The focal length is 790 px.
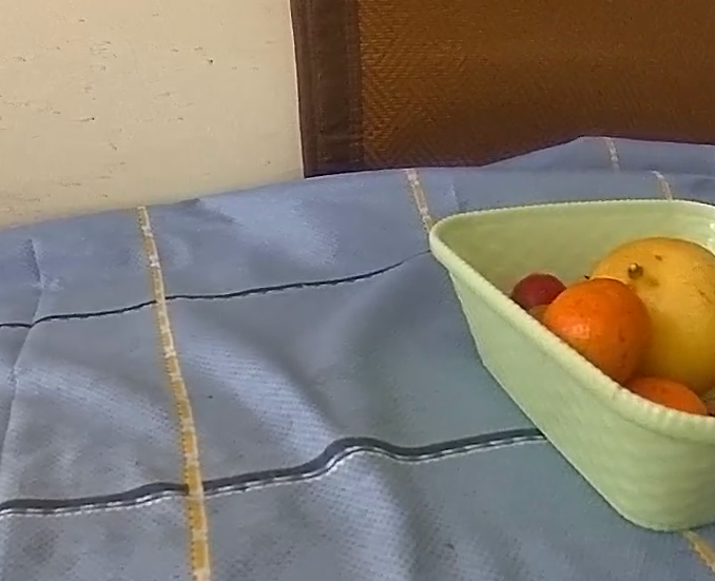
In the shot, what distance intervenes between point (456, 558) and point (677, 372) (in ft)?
0.345

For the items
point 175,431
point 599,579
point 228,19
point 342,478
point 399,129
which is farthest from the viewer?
point 399,129

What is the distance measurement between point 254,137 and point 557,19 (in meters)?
0.207

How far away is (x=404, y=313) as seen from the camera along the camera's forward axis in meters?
0.366

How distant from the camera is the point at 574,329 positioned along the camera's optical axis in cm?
24.0

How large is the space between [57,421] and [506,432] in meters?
0.172

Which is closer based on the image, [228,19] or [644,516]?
[644,516]

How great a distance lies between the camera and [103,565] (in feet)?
0.706

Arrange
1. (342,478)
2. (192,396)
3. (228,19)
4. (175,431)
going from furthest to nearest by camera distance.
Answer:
(228,19) → (192,396) → (175,431) → (342,478)

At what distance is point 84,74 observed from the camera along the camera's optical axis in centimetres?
43.4

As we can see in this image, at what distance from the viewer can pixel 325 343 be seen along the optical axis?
337 mm

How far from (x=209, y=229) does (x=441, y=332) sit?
0.566 ft

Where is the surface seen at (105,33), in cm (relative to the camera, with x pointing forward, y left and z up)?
(42.9, 13.7, 15.7)

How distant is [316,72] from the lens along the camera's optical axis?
1.487ft

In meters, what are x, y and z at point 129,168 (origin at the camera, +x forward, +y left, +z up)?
(0.466, 0.136, 0.079)

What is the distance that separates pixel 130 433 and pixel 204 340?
0.229ft

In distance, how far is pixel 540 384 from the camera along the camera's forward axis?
0.844ft

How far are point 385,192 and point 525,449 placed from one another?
0.219m

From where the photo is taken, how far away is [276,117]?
0.476m

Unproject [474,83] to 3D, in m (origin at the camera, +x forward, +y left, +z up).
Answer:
(0.478, -0.075, 0.131)

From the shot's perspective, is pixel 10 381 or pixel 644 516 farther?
pixel 10 381

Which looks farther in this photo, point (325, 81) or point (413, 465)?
point (325, 81)

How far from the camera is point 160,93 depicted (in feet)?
1.483
